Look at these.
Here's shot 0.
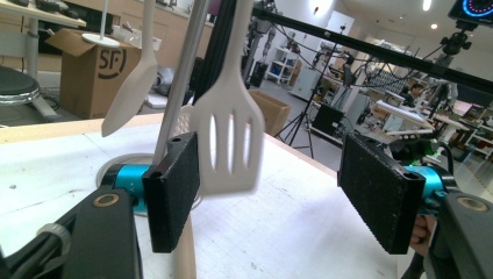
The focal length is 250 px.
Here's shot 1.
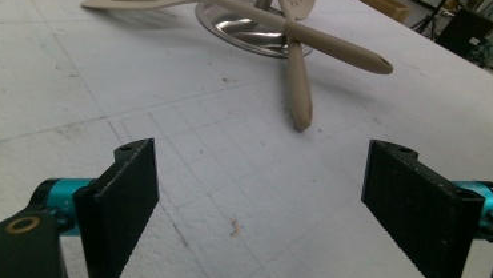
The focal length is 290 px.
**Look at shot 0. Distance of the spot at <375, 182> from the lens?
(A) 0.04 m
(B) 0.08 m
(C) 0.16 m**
(B) 0.08 m

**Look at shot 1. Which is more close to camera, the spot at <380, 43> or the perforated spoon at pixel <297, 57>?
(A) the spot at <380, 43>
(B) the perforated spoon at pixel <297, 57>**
(B) the perforated spoon at pixel <297, 57>

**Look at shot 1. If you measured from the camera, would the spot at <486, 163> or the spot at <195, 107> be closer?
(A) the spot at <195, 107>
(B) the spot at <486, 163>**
(A) the spot at <195, 107>

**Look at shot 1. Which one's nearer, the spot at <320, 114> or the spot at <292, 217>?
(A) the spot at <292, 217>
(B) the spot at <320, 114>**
(A) the spot at <292, 217>

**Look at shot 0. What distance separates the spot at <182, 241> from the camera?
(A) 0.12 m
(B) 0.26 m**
(B) 0.26 m

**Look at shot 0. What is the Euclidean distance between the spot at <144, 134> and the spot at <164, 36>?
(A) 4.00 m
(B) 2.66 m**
(B) 2.66 m

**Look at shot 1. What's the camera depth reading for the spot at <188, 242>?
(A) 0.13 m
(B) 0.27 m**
(A) 0.13 m

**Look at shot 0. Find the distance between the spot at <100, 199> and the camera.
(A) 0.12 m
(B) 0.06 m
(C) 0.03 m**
(B) 0.06 m

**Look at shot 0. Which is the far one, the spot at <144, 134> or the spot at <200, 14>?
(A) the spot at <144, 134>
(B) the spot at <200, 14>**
(A) the spot at <144, 134>

